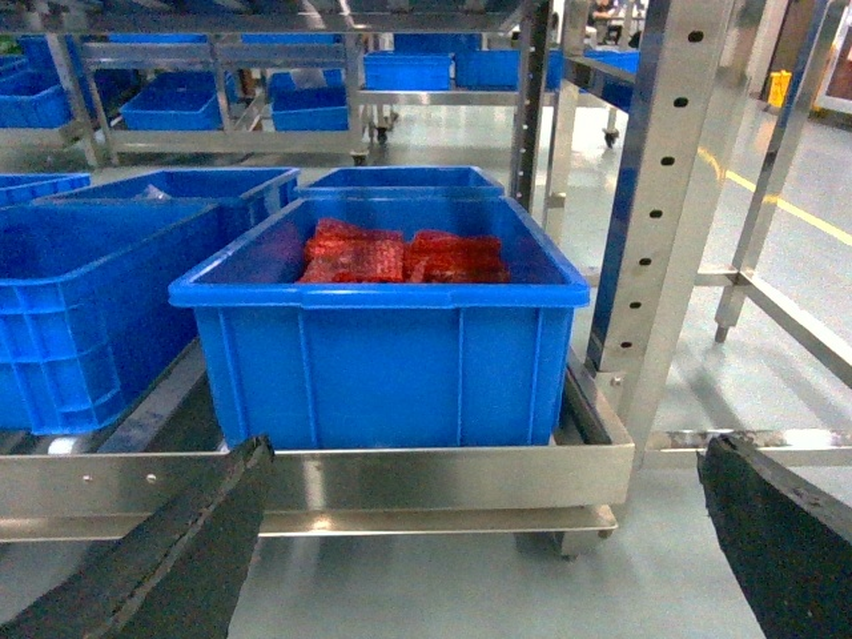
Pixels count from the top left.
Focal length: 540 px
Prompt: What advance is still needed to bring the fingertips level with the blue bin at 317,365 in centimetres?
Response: 30.7 centimetres

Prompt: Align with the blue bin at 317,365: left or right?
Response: Left

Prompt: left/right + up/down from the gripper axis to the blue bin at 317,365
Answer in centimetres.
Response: 11.6 centimetres to the left / 18.9 centimetres down

